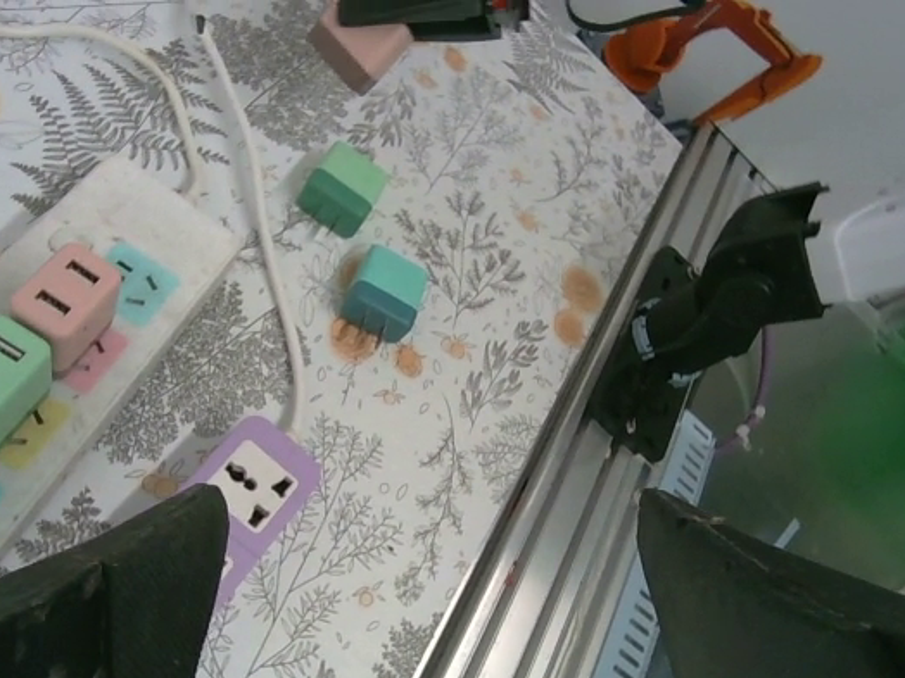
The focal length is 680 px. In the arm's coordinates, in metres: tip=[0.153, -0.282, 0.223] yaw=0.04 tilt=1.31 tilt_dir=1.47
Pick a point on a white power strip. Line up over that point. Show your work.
White power strip: at (121, 206)
Going straight down, the gripper lands at: (229, 609)
Gap right in the image ≈ -0.083 m
Gap up in the image ≈ 0.184 m
Image right, in the arm's axes = (cos(yaw), sin(yaw)) = (cos(0.04), sin(0.04)) = (0.999, 0.040)
Image up, in the arm's axes = (-sin(yaw), cos(yaw)) = (-0.040, 0.999)
Move = gap right · image right + gap up · image up = -0.083 · (0.999, 0.040) + 0.184 · (-0.040, 0.999) = (-0.090, 0.180) m
Goal = tip + move = (0.153, -0.282) + (-0.090, 0.180) = (0.063, -0.102) m
Length of the move = √((-0.090)² + 0.180²) = 0.201 m
Lined up already (within 0.02 m)? 0.201 ≥ 0.02, so no
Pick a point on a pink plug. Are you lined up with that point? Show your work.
Pink plug: at (68, 302)
Going straight down, the gripper lands at: (229, 609)
Gap right in the image ≈ -0.091 m
Gap up in the image ≈ 0.101 m
Image right, in the arm's axes = (cos(yaw), sin(yaw)) = (cos(0.04), sin(0.04)) = (0.999, 0.040)
Image up, in the arm's axes = (-sin(yaw), cos(yaw)) = (-0.040, 0.999)
Move = gap right · image right + gap up · image up = -0.091 · (0.999, 0.040) + 0.101 · (-0.040, 0.999) = (-0.095, 0.097) m
Goal = tip + move = (0.153, -0.282) + (-0.095, 0.097) = (0.058, -0.185) m
Length of the move = √((-0.095)² + 0.097²) = 0.136 m
Lined up (within 0.02 m)? 0.136 ≥ 0.02, so no
